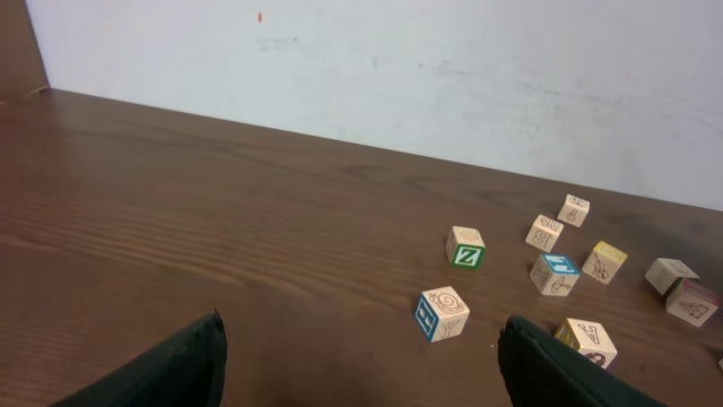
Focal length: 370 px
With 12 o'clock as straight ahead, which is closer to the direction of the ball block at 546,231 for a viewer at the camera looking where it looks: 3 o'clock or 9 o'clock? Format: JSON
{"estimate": "3 o'clock"}
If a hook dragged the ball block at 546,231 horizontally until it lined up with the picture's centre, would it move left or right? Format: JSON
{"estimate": "left"}
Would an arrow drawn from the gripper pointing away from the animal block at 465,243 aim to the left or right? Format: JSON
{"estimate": "left"}
